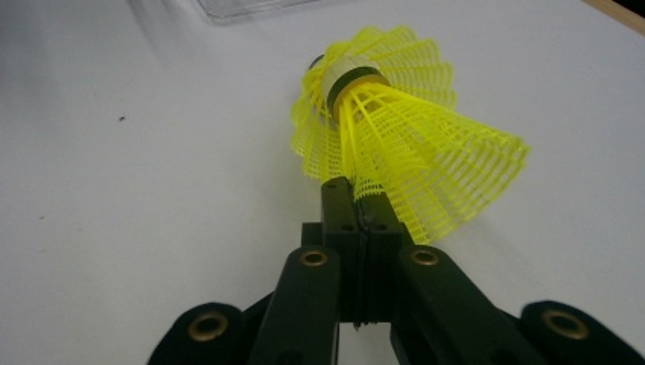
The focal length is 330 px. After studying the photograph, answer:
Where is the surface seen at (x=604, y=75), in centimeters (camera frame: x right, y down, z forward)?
(20.1, -7.6, 23.4)

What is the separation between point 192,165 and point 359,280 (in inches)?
4.07

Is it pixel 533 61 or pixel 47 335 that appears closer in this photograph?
pixel 47 335

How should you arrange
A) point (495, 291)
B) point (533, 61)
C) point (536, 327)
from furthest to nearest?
point (533, 61), point (495, 291), point (536, 327)

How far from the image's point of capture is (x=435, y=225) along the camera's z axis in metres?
0.134

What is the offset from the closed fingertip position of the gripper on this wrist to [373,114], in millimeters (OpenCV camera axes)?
(9, -30, 5)

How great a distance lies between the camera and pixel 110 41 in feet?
0.628

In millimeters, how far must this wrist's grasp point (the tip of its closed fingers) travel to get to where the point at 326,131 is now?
47

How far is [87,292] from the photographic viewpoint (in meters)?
0.113

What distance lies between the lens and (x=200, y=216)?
0.135m

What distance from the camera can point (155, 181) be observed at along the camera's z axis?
141 millimetres

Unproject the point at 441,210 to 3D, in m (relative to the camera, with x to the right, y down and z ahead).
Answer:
(0.051, 0.012, 0.140)

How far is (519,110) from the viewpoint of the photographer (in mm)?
199

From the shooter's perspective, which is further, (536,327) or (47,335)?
(47,335)

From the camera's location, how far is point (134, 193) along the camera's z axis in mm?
137

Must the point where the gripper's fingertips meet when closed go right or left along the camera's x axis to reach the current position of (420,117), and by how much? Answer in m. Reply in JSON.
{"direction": "right", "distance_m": 0.025}

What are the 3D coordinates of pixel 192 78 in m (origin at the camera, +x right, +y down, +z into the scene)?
(-0.071, -0.057, 0.182)

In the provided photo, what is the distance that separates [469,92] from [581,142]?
0.226 feet

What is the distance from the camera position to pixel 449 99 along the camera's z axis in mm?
193

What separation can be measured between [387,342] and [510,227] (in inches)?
3.16

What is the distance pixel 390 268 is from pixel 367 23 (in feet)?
0.683

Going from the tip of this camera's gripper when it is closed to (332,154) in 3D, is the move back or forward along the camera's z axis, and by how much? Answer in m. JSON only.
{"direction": "forward", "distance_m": 0.028}

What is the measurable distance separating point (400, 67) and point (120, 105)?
0.142 metres

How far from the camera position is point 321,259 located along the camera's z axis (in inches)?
2.75

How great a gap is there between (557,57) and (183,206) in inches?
10.71

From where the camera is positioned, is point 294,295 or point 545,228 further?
point 545,228

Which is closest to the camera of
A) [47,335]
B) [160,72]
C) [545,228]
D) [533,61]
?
[47,335]
